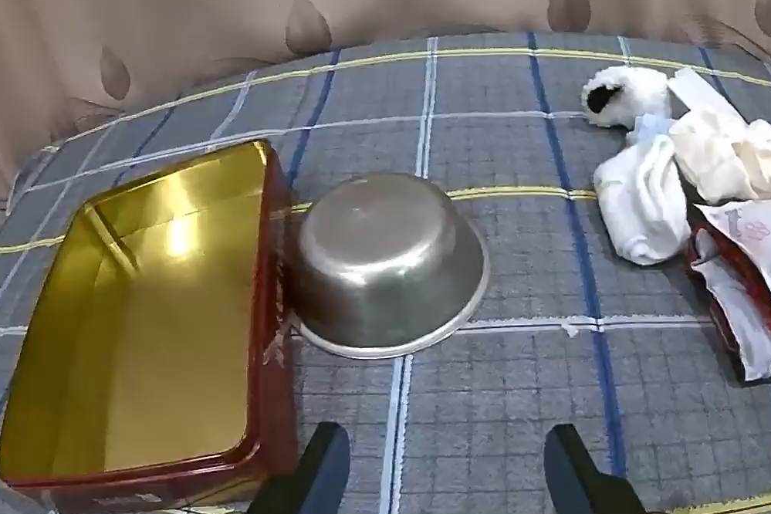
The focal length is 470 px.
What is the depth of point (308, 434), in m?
0.222
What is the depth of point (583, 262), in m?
0.276
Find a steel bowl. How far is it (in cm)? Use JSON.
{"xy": [390, 268], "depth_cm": 23.6}
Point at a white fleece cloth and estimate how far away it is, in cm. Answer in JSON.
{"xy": [733, 160], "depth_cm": 24.1}
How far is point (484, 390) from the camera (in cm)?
23.0
